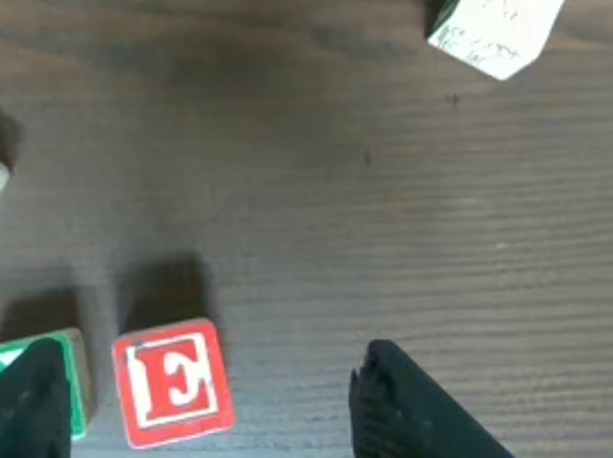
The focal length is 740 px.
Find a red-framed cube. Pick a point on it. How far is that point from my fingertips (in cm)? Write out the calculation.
Where the fingertips would meet: pixel (198, 383), depth ≈ 9.5 cm
Red-framed cube: pixel (178, 409), depth ≈ 20.6 cm
Ahead = object depth - fingertip depth = 20.6 - 9.5 = 11.1 cm
Right of the fingertips ≈ -0.7 cm
Down from the fingertips ≈ 4.6 cm
Distance = sqrt(ahead^2 + right^2 + down^2) = sqrt(11.1^2 + (-0.7)^2 + 4.6^2) = 12.0 cm
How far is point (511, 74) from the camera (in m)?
0.252
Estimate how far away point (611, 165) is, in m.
0.256
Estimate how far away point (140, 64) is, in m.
0.259
